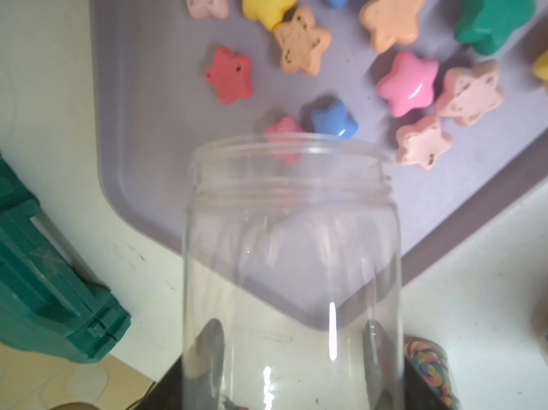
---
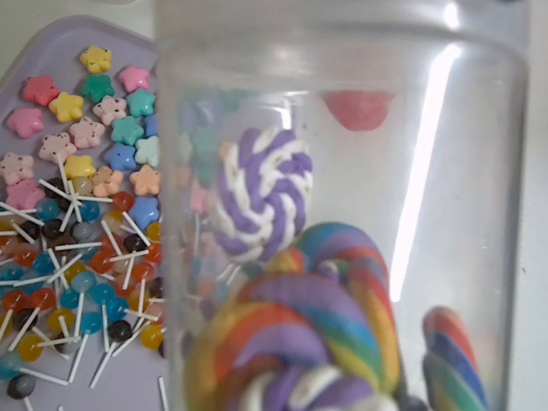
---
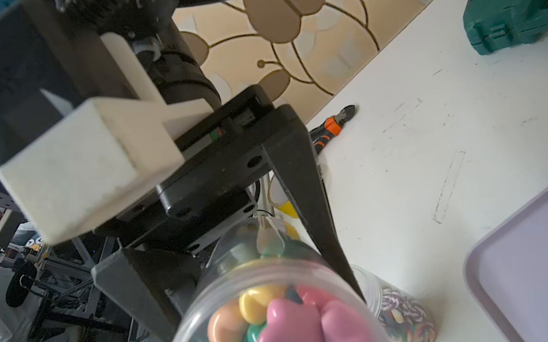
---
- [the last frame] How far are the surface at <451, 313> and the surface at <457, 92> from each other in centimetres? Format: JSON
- {"value_cm": 26.6}
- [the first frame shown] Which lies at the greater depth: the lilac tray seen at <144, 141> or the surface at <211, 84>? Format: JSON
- {"value": "lilac tray seen at <144, 141>"}
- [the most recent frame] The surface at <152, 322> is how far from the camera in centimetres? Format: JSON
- {"value_cm": 14.1}
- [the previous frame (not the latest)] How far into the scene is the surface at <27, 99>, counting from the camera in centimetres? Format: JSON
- {"value_cm": 37.1}
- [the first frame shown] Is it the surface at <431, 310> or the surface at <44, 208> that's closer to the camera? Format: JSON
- {"value": "surface at <431, 310>"}
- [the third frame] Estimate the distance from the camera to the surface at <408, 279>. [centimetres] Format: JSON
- {"value_cm": 38.2}
